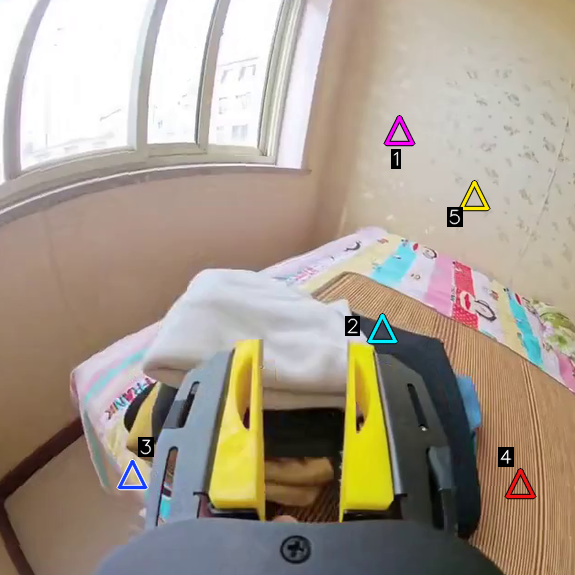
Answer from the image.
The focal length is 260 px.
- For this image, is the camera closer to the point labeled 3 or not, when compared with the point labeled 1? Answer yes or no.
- Yes
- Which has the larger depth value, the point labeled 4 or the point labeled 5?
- The point labeled 5
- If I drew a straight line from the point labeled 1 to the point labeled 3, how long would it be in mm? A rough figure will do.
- 1704 millimetres
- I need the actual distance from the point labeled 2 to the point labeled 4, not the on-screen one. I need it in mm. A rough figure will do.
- 458 millimetres
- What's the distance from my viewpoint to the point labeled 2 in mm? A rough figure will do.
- 519 millimetres
